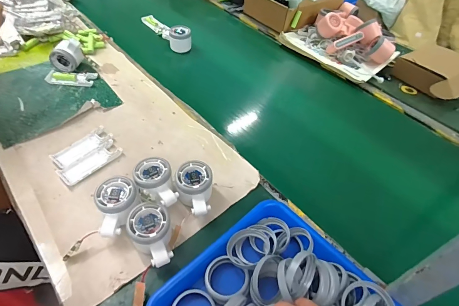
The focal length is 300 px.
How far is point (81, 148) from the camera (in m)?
0.54
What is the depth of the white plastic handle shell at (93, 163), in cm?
52.1
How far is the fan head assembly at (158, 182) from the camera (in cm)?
47.2
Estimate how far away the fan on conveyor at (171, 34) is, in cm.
85.9
